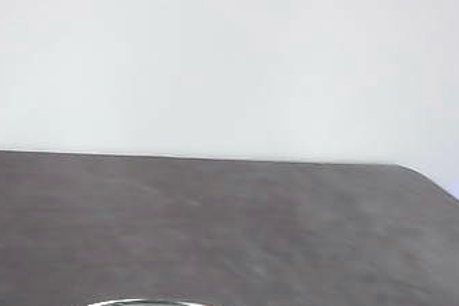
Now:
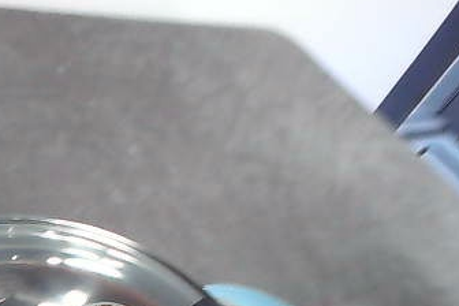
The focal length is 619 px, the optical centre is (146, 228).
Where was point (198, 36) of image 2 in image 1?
[320, 173]
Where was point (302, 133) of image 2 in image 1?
[433, 257]
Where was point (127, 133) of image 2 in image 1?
[255, 255]
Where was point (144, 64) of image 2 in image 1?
[269, 198]
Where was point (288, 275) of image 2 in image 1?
out of view
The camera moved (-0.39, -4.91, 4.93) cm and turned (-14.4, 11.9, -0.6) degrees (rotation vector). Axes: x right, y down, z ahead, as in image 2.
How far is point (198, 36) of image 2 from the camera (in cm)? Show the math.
Same point in image 1: (320, 173)
Lens distortion: small
With the camera's turn undone = (320, 173) rotated by (14.4, -11.9, 0.6) degrees = (194, 15)
Parallax in y = 15 − 36 = -21 px
Pixels from centre = 15 − 228 = -213 px
Depth = (focal length × move down − pixels from centre × move ahead) / parallax = (619 × (-4.91) − (-213) × 4.93) / (-21) = (-3039.29 − (-1050.09)) / (-21) = -1989.2 / (-21) = 94.7 cm
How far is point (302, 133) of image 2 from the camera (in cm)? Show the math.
Same point in image 1: (433, 257)
Lens distortion: small
With the camera's turn undone = (433, 257) rotated by (14.4, -11.9, 0.6) degrees = (292, 105)
Parallax in y = 105 − 133 = -28 px
Pixels from centre = 105 − 228 = -123 px
Depth = (focal length × move down − pixels from centre × move ahead) / parallax = (619 × (-4.91) − (-123) × 4.93) / (-28) = (-3039.29 − (-606.39)) / (-28) = -2432.9 / (-28) = 86.9 cm
